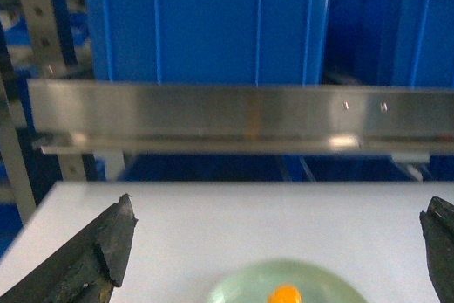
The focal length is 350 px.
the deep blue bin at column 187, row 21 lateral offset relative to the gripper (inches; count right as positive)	-3.1
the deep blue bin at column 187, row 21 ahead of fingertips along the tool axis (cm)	38.8
